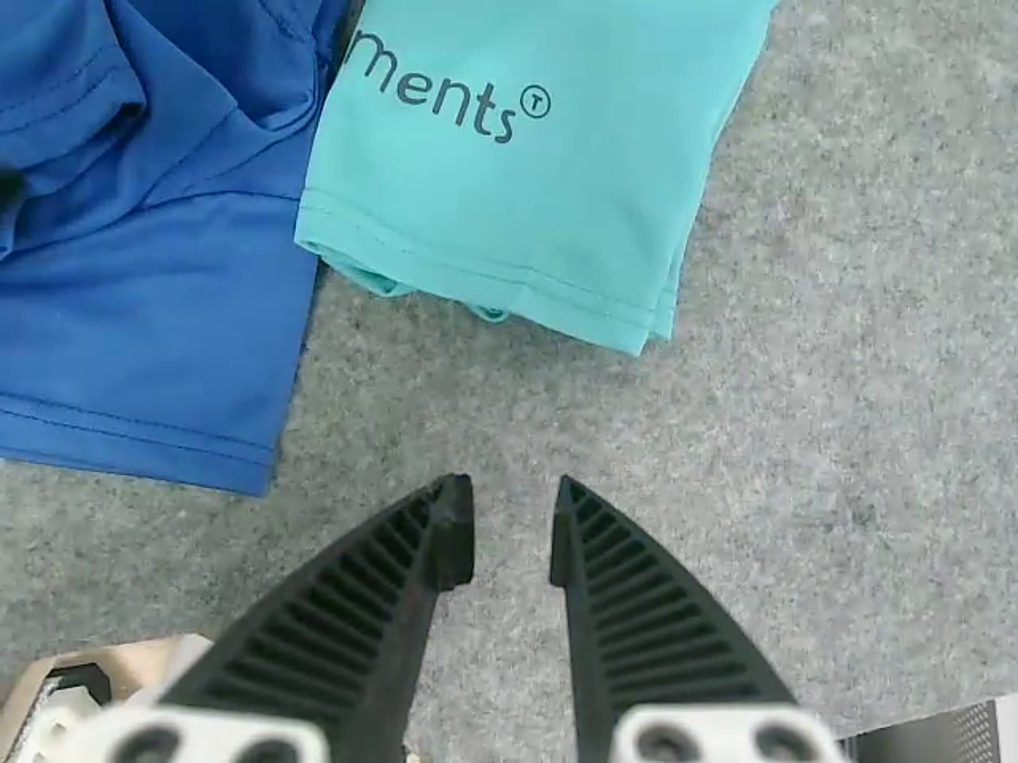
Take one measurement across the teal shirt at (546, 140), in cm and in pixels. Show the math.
Physical size ≈ 13.5 cm
Edges: (331, 90), (706, 177)
Size in pixels = √((706 - 331)² + (177 - 90)²) = 385 px
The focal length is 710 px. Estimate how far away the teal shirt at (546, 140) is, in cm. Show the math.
Distance from the camera = focal length · physical size / size in pixels = 710 · 13.5 / 385 = 24.9 cm
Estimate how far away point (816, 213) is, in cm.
31.1
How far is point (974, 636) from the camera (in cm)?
34.6
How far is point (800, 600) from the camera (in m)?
0.317
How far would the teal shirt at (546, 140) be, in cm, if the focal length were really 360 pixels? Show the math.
Distance from the camera = focal length · physical size / size in pixels = 360 · 13.5 / 385 = 12.6 cm
